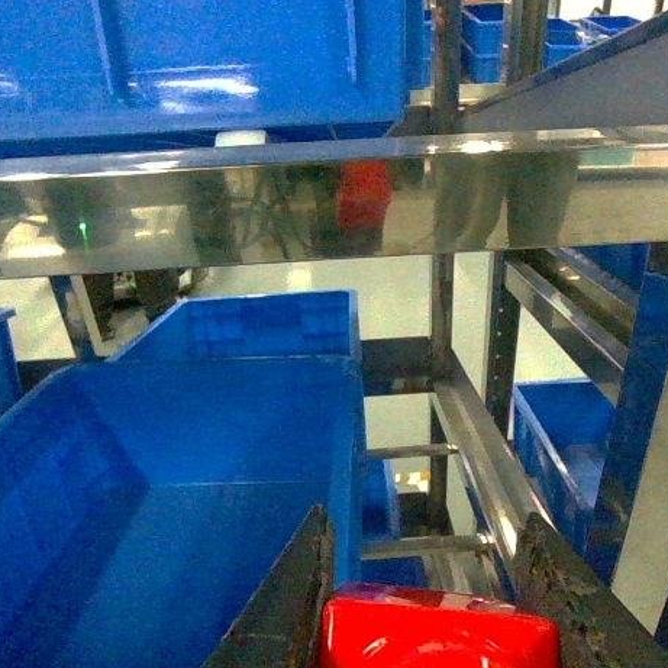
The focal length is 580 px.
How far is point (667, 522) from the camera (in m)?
0.304
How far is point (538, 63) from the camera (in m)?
0.819
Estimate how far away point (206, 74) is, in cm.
24.0
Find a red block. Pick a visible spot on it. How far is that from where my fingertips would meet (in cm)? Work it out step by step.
Where the fingertips would meet: pixel (426, 491), depth ≈ 10.1 cm
Red block: pixel (429, 655), depth ≈ 7.0 cm
Forward = object depth - fingertip depth = 7.0 - 10.1 = -3.1 cm
Right of the fingertips ≈ -0.2 cm
Down from the fingertips ≈ 1.3 cm
Distance = √(forward² + right² + down²) = √((-3.1)² + (-0.2)² + 1.3²) = 3.4 cm
